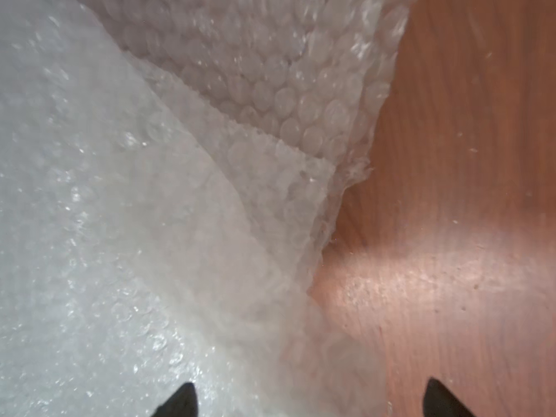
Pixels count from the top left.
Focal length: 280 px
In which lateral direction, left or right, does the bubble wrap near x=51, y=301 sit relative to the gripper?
left
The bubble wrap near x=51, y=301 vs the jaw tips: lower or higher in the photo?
higher
